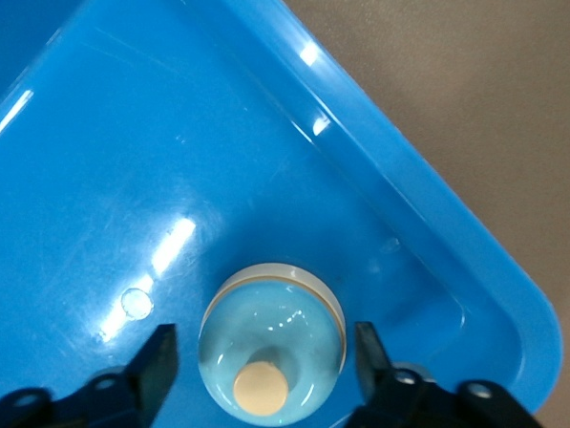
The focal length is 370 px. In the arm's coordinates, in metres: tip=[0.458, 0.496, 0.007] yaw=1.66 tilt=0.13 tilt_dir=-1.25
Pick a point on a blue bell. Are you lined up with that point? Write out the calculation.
Blue bell: pixel (270, 353)
Spot straight below the gripper: (265, 334)
Offset right in the picture ≈ 0.007 m
Offset up in the picture ≈ 0.006 m, ignoring height (the point only appears below the landing spot because of the viewpoint)
Picture right, in the arm's axes = (cos(yaw), sin(yaw)) = (cos(1.66), sin(1.66)) = (-0.089, 0.996)
Picture up, in the arm's axes = (-sin(yaw), cos(yaw)) = (-0.996, -0.089)
Move = offset right × picture right + offset up × picture up = 0.007 × (-0.089, 0.996) + 0.006 × (-0.996, -0.089) = (-0.007, 0.006) m
Target = tip + move = (0.458, 0.496) + (-0.007, 0.006) = (0.451, 0.502) m
Length of the move = √((-0.007)² + 0.006²) = 0.009 m
Lined up (within 0.02 m)? 0.009 < 0.02, so yes
